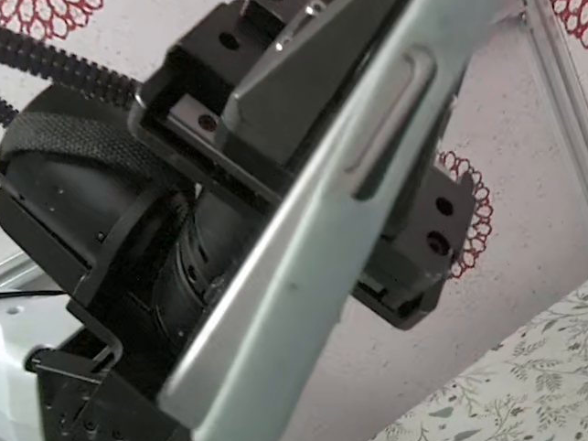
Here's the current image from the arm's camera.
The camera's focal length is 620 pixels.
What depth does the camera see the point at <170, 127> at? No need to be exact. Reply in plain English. 18 centimetres.
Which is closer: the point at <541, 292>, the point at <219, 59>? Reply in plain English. Pretty sure it's the point at <219, 59>.
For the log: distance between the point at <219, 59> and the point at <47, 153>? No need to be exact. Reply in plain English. Around 9 centimetres.
